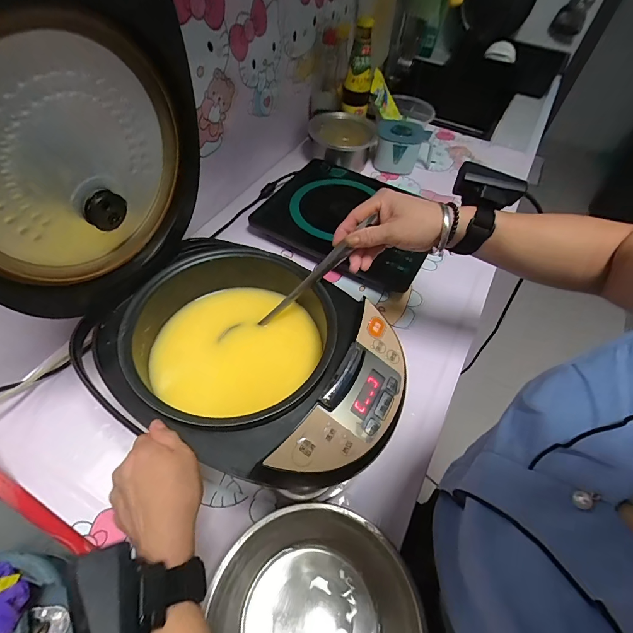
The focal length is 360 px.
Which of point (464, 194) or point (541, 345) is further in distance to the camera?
point (541, 345)

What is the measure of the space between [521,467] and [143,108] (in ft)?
1.47

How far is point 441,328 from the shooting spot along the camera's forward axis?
629mm

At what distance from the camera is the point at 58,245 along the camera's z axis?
349 mm

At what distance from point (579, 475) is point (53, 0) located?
19.13 inches

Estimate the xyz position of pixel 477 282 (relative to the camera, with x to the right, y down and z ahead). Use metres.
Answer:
(0.306, -0.065, 0.676)

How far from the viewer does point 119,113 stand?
0.34 m

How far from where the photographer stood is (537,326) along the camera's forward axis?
80.8 cm

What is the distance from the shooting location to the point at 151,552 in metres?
0.25

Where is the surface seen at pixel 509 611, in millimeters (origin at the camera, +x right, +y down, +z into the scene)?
(97, 148, 178)

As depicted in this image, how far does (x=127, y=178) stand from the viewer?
1.219 feet

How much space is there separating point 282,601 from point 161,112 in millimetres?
543

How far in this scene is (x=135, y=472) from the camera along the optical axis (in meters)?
0.29

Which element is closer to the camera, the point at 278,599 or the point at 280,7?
the point at 278,599

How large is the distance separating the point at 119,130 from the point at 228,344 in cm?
26.0

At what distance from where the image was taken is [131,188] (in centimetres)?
37.8

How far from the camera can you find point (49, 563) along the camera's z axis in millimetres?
504

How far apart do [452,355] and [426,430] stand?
0.15 meters

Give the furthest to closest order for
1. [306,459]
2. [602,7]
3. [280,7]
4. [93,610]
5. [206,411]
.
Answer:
[602,7]
[280,7]
[206,411]
[306,459]
[93,610]

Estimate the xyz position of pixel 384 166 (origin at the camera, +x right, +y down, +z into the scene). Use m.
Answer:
(0.171, -0.375, 0.890)

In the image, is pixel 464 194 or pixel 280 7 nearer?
pixel 464 194

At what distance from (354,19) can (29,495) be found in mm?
1059

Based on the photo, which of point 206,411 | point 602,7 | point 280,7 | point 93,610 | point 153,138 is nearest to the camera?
point 93,610
